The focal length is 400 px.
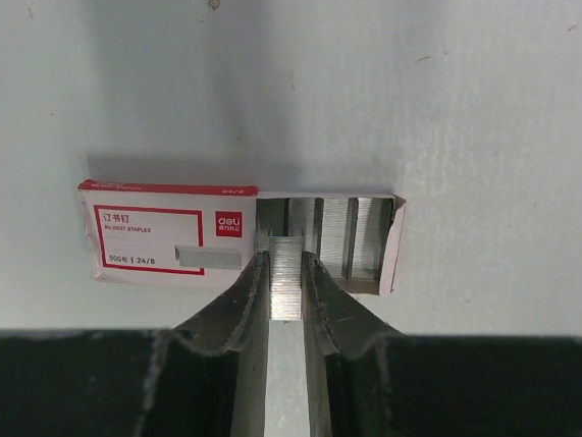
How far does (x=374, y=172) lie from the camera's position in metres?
0.151

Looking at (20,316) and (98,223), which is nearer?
(98,223)

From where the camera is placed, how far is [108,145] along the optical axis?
153 millimetres

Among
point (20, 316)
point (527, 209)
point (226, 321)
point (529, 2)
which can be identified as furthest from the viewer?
point (20, 316)

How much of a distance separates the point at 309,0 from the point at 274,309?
0.116 meters

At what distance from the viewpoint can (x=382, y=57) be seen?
0.451 feet

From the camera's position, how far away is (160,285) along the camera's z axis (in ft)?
0.568

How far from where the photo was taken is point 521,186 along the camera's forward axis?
0.490 ft

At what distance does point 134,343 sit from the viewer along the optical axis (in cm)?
3.4

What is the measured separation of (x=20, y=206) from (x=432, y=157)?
16.7 cm

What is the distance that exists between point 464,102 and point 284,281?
9.3 centimetres

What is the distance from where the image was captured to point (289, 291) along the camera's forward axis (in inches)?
6.28

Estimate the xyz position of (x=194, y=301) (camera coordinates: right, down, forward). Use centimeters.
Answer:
(-4.3, 3.6, 17.5)

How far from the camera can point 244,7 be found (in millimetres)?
135

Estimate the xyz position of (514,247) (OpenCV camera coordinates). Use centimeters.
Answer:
(8.9, 1.1, 15.7)

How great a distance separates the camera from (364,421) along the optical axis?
4.6 cm

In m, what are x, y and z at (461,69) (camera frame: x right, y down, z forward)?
(0.059, -0.052, 0.137)

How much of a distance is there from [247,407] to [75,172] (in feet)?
0.431

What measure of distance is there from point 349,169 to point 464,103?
4.7 cm

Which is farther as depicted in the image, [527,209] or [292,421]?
[292,421]

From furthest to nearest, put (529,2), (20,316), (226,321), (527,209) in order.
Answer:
(20,316), (527,209), (529,2), (226,321)

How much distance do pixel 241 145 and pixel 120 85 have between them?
4.9 centimetres
